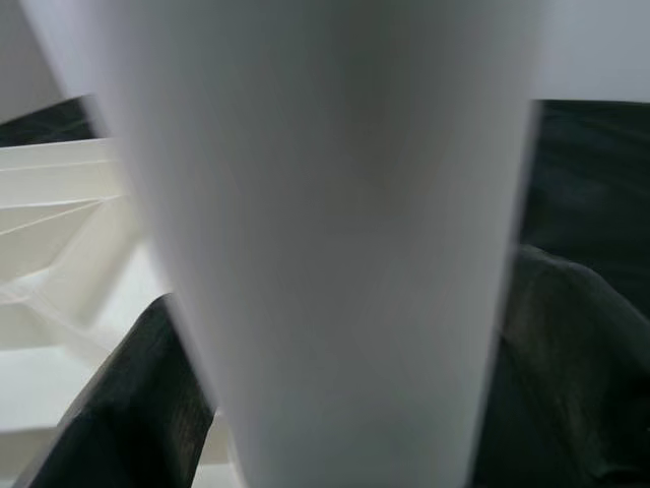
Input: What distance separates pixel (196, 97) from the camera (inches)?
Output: 1.7 in
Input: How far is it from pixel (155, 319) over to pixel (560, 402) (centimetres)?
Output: 6.9 cm
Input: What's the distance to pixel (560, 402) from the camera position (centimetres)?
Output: 6.8 cm
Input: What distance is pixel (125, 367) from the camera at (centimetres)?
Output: 6.1 cm
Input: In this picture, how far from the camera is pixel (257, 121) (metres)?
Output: 0.045 m
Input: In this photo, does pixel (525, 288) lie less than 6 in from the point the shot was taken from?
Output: yes
